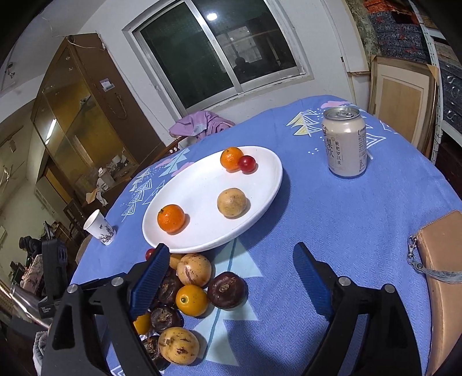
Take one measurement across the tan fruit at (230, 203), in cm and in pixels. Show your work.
True size ≈ 4.1 cm
Edge pixels: (219, 211), (245, 195)
Size in pixels = √((245 - 219)² + (211 - 195)²) = 31 px
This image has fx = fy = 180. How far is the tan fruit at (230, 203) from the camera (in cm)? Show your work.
Depth = focal length × true size / size in pixels = 180 × 4.1 / 31 = 23.8 cm
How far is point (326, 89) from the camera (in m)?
1.032
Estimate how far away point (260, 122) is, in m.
0.499
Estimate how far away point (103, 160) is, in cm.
143.9
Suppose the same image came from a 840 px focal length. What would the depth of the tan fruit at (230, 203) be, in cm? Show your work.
Depth = focal length × true size / size in pixels = 840 × 4.1 / 31 = 111.1 cm
